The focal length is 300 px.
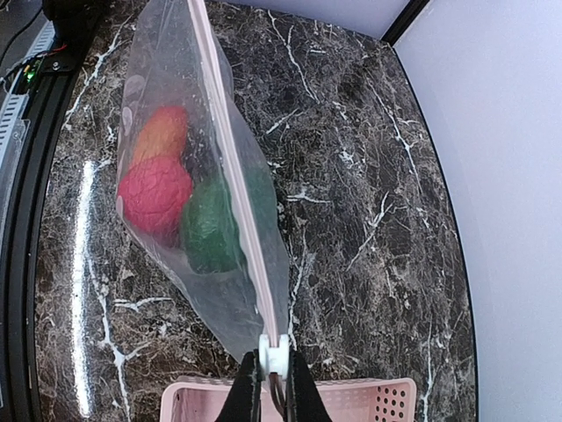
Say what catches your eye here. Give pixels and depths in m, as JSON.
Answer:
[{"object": "white zipper slider", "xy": [274, 355], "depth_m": 0.084}]

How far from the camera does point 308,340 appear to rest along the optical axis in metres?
0.371

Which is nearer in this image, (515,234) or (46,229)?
(46,229)

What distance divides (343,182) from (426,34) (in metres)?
0.507

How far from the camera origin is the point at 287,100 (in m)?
0.499

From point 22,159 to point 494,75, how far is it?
835mm

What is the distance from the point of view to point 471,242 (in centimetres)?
51.9

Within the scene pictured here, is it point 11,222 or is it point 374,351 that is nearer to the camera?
point 11,222

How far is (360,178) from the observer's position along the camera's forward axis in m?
0.488

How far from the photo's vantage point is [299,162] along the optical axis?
0.460 meters

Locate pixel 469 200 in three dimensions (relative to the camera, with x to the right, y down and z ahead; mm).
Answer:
(405, -22, 529)

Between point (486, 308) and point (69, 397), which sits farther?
point (486, 308)

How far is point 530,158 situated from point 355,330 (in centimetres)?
43.0

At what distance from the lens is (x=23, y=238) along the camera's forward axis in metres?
0.296

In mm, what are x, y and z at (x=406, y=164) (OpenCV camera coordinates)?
(257, -90, 538)

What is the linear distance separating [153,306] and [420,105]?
713mm

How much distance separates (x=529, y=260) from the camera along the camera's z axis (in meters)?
0.390

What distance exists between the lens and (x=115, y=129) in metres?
0.385
